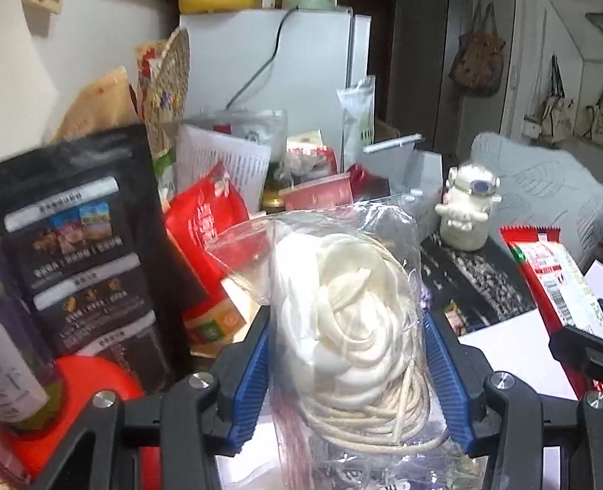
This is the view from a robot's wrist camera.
### For this image, determine the depth of the black pouch at pixel (84, 251). Roughly is fine. Answer in a sentence.
The distance between the camera and the black pouch at pixel (84, 251) comes out to 20 centimeters.

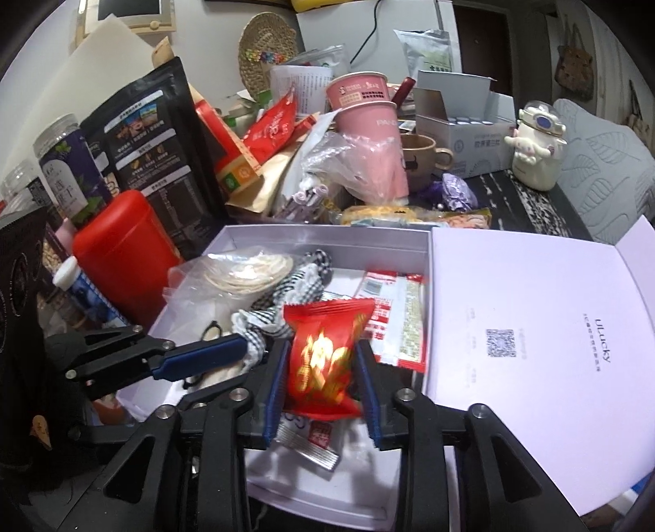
### For this image, determine the depth of the box lid at pixel (532, 327). Roughly is fine. Answer in a sentence.
The distance between the camera and the box lid at pixel (532, 327) comes out to 11 centimeters.

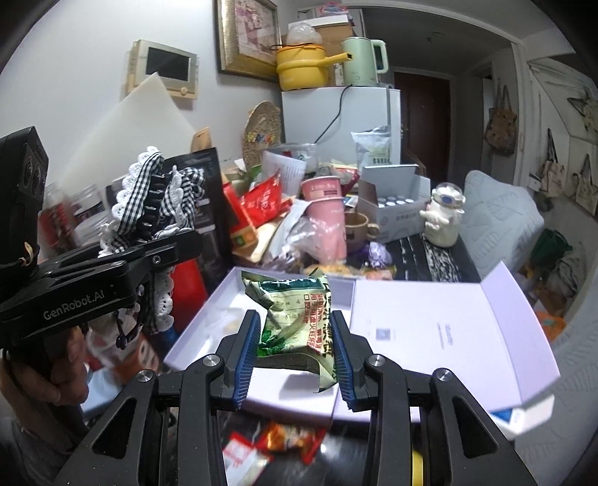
### For this image, determine the depth of the open lilac box at pixel (202, 322). Roughly is fine. Answer in a sentence.
The distance between the camera and the open lilac box at pixel (202, 322) comes out to 33 centimeters.

